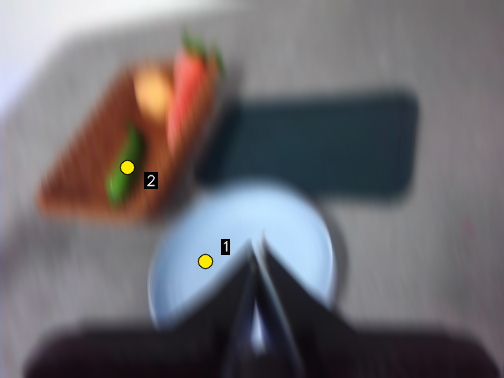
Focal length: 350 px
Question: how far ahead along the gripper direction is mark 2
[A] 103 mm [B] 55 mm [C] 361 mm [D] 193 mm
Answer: [C] 361 mm

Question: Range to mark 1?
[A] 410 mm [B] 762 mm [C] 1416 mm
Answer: [A] 410 mm

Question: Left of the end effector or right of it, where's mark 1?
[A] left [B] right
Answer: [A] left

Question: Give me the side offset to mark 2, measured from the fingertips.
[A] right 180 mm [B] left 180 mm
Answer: [B] left 180 mm

